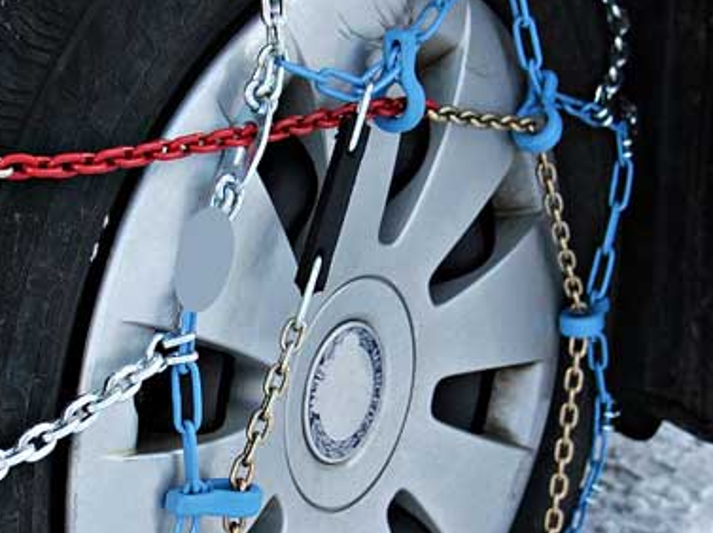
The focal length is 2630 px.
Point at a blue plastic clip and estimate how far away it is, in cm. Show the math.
Position in the image: (407, 78)
Edges: (403, 27), (405, 131)
Apparent size = √((405 - 403)² + (131 - 27)²) = 104 px
Physical size ≈ 5.2 cm
Depth = focal length · physical size / apparent size = 2630 · 5.2 / 104 = 131.5 cm
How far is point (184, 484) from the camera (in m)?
1.267
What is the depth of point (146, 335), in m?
1.232
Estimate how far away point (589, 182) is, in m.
1.520
